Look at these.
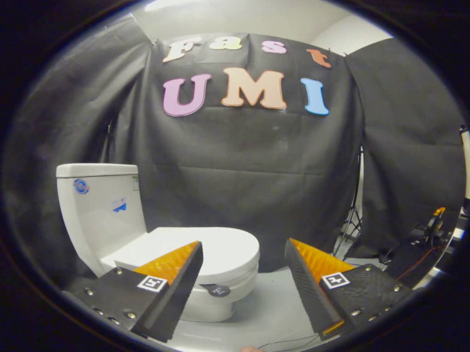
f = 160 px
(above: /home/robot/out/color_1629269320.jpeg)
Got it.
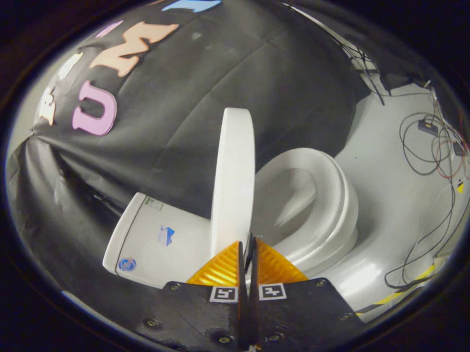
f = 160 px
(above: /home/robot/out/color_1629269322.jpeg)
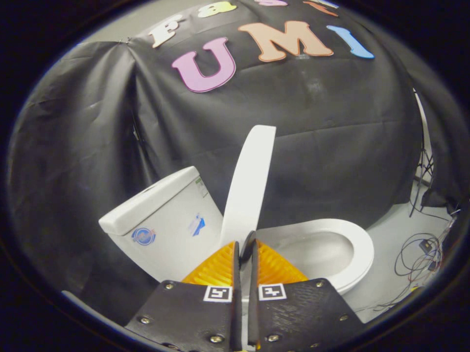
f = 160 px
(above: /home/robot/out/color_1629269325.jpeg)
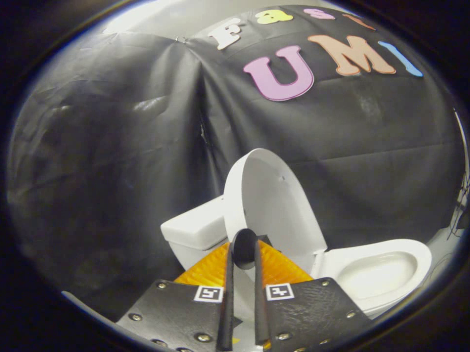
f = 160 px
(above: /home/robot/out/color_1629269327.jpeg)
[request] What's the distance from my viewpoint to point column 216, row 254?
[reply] 0.112m
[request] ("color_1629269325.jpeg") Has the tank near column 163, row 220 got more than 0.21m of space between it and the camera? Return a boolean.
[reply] true
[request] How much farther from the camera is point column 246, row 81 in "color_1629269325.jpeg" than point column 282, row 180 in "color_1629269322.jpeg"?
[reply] 0.155m
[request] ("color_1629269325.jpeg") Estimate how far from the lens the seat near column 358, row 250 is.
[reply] 0.279m
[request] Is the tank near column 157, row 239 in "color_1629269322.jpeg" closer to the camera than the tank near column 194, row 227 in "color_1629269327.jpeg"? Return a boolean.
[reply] false
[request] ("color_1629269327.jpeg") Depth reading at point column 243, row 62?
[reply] 0.673m
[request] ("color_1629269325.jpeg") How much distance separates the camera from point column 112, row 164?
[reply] 0.525m
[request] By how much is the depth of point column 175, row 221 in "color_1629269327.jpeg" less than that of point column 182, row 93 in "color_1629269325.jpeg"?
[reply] 0.453m
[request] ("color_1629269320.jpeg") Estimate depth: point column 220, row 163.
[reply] 0.825m
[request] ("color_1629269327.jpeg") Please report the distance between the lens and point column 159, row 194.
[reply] 0.520m
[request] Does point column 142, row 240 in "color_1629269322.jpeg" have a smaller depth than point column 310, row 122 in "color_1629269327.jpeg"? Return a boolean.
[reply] true
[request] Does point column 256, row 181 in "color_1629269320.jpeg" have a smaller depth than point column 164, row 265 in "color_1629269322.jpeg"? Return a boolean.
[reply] false
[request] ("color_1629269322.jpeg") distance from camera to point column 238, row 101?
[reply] 0.578m
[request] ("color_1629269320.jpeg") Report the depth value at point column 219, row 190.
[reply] 0.822m
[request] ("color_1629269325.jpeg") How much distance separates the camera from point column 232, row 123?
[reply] 0.680m
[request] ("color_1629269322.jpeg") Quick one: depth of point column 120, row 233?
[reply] 0.328m
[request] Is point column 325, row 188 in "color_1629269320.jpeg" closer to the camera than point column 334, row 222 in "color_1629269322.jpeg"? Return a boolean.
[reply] false
